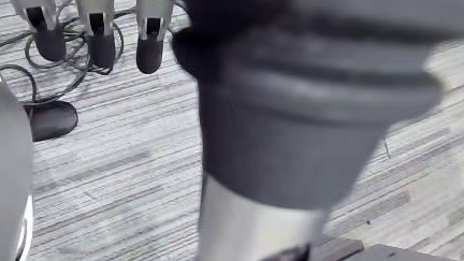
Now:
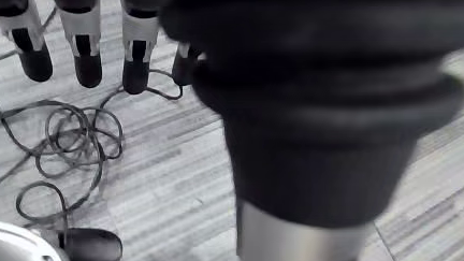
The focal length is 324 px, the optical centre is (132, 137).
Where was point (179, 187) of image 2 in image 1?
hidden
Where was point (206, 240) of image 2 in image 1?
hidden
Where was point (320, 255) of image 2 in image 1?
on the gripper
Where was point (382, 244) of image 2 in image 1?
hidden
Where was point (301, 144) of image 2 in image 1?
on the gripper
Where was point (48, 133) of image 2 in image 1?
out of view
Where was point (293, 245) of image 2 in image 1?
on the gripper
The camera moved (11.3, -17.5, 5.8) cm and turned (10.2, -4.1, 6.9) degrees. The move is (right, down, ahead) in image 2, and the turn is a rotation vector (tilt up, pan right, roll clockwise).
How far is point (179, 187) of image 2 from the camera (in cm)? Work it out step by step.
In image 1: hidden, so can't triangulate
Depth by eye ≈ 59.2 cm
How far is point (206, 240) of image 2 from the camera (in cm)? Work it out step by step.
In image 1: hidden, so can't triangulate
Depth by eye ≈ 57.2 cm
